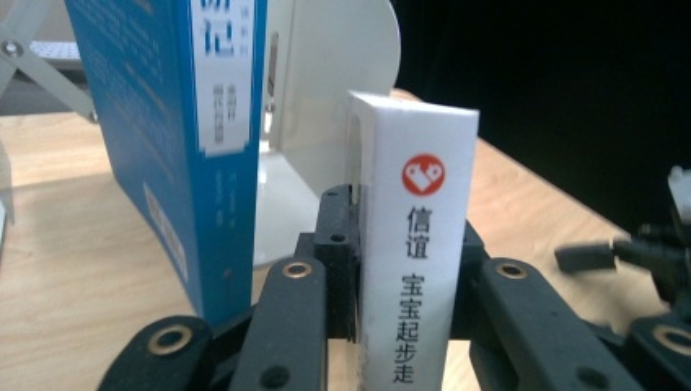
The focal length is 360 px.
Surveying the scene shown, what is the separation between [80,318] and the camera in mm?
193

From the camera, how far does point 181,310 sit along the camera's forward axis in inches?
8.23

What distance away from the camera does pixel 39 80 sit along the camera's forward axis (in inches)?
9.14

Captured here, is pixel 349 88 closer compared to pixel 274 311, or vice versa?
pixel 274 311

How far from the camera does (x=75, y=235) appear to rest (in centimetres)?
23.5

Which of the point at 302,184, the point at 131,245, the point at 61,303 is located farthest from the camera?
the point at 302,184

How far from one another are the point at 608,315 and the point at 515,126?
2.926 ft

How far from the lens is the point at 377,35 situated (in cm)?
21.8

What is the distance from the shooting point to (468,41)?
3.869 ft

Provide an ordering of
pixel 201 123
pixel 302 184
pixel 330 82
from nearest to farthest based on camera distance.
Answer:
1. pixel 201 123
2. pixel 330 82
3. pixel 302 184

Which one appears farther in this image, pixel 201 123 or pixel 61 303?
pixel 61 303

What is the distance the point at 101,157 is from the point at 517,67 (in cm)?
107.6

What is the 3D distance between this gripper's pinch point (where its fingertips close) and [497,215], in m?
0.280

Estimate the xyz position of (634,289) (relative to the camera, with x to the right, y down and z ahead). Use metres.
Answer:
(0.254, 0.082, 0.309)

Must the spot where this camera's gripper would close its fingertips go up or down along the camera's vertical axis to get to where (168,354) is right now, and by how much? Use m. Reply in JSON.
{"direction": "down", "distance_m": 0.016}

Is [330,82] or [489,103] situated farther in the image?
[489,103]

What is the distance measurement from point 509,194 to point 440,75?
103.6 centimetres

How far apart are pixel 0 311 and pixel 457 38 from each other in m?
1.326

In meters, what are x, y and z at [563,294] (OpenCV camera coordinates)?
(0.177, 0.080, 0.286)

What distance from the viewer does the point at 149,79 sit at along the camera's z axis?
142 millimetres

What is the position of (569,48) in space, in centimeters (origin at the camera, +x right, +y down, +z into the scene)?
(57.1, -37.8, 89.7)

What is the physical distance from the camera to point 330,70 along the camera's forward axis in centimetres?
26.6

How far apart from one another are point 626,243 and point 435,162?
0.290 m

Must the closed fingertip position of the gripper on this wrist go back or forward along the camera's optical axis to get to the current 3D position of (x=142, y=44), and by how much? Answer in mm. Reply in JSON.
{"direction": "forward", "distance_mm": 21}

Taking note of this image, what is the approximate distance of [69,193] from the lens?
263mm

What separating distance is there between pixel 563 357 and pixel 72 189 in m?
0.323

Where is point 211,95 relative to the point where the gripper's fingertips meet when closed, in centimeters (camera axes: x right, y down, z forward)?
(-5.5, -4.1, 0.6)
